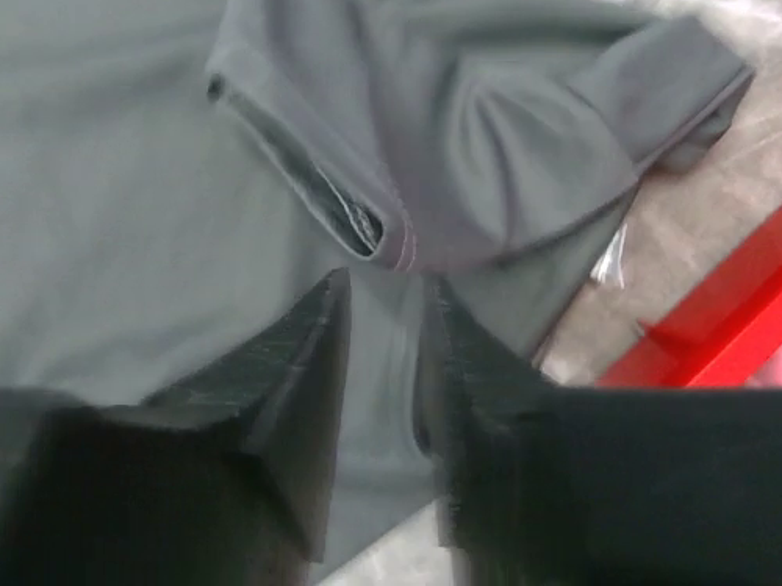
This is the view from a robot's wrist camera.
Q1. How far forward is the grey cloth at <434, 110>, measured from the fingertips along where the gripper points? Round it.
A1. 0.12 meters.

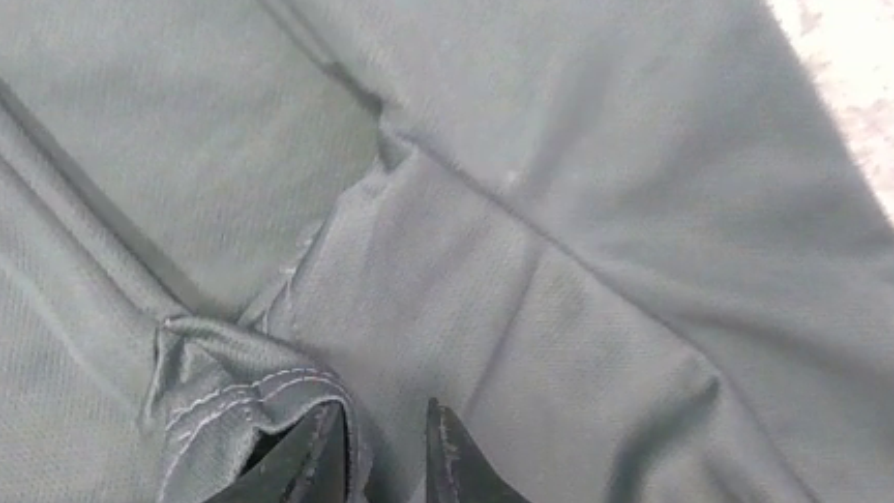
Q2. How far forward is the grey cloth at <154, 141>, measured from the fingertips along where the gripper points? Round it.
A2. 0.06 meters.

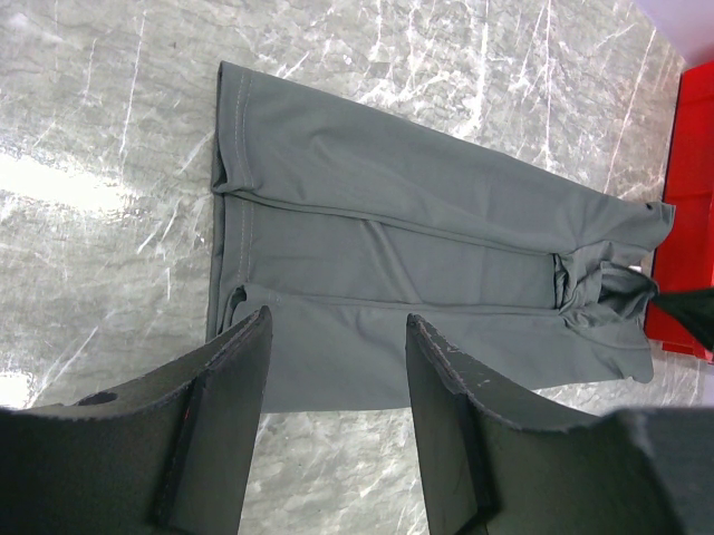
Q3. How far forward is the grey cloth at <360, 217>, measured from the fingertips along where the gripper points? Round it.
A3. 0.17 meters.

